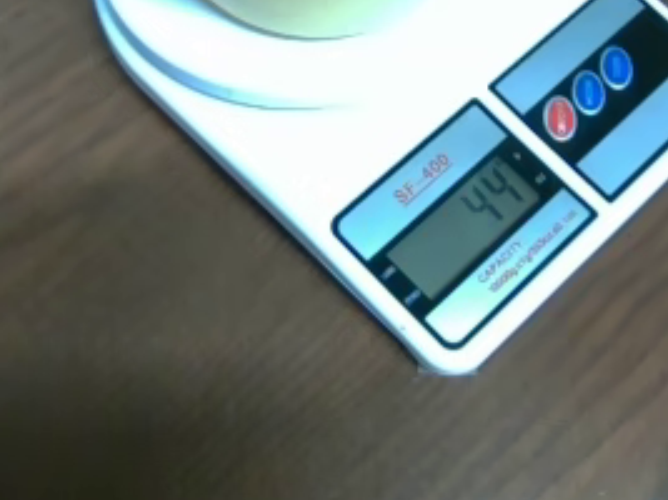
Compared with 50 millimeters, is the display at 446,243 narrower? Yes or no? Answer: Yes.
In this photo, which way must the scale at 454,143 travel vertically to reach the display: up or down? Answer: Down.
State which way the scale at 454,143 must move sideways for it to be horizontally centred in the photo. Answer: Left.
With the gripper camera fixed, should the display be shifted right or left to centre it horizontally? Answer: Left.
